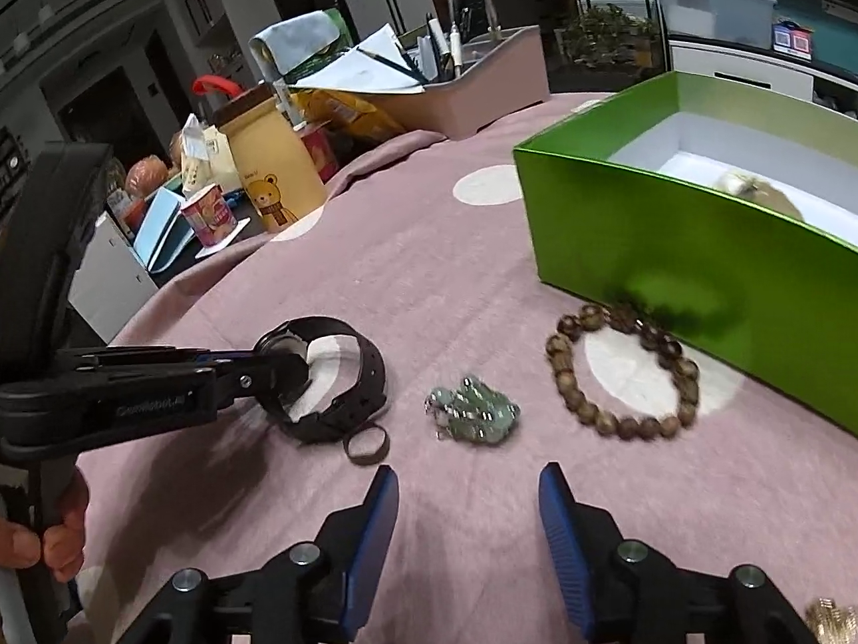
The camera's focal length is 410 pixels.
Quick check: the green stone trinket wider than 1.5 in? (yes/no)
no
i need the depth for the open green box
4.5 in
Give me the range from the camera to the cloth.
4.6 in
I want to know how far the green stone trinket is from the camera.
6.0 in
